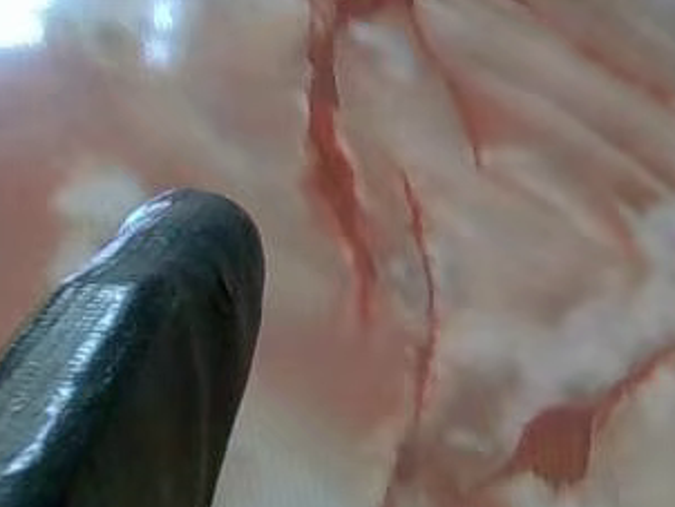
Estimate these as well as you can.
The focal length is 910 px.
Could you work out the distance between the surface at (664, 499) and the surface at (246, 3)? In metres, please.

0.148

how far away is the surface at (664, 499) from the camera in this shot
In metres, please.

0.166

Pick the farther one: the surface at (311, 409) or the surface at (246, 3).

surface at (246, 3)

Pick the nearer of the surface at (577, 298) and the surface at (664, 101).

surface at (577, 298)

